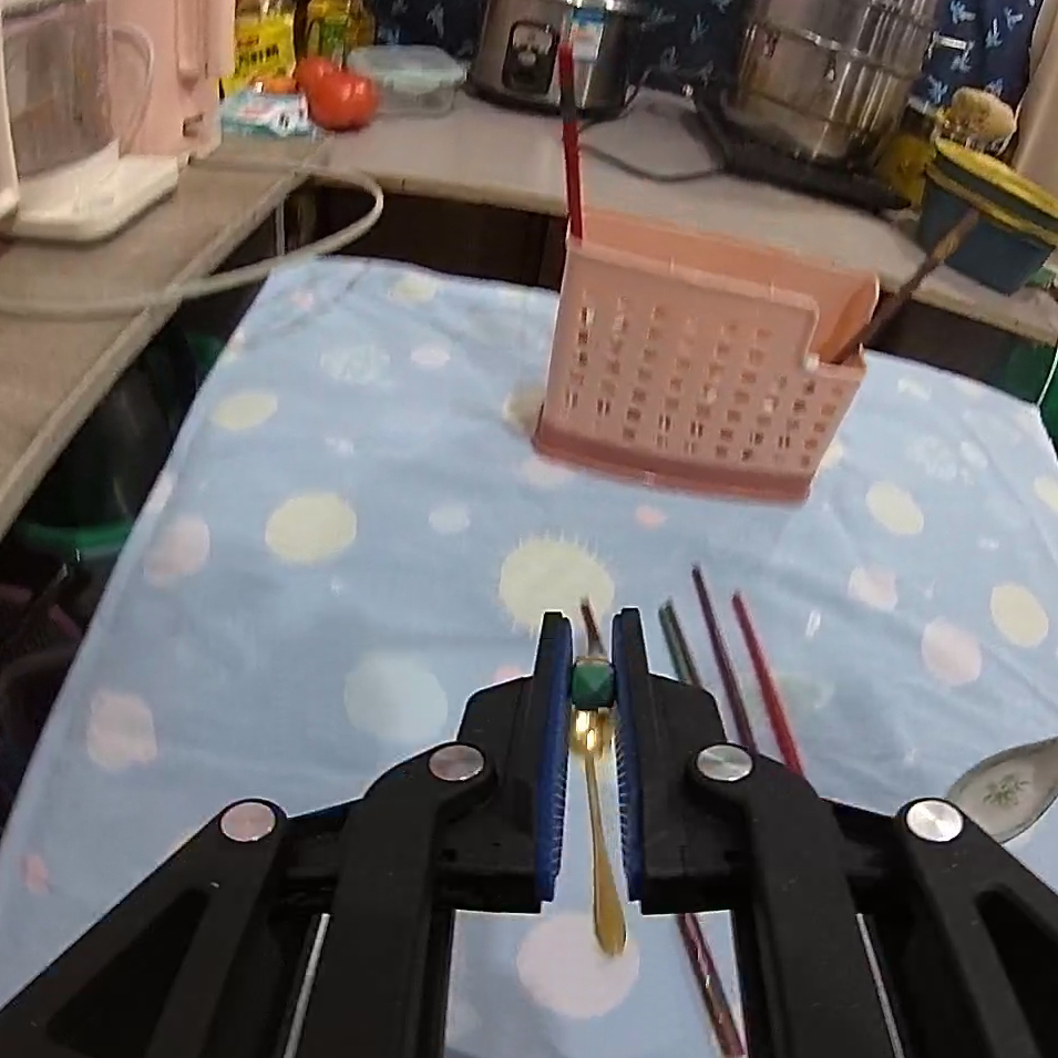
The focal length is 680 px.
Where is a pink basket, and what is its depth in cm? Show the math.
Position in the image: (685, 377)
Edge pixels: (555, 333), (856, 390)
Size in pixels = sqrt((856 - 555)**2 + (390 - 333)**2) = 306 px
Physical size ~ 18.1 cm
Depth = focal length * physical size / size in pixels = 680 * 18.1 / 306 = 40.2 cm
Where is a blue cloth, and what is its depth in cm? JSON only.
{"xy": [352, 546], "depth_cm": 35.4}
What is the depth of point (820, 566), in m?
0.401
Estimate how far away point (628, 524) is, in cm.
40.3
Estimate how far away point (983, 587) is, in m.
0.411
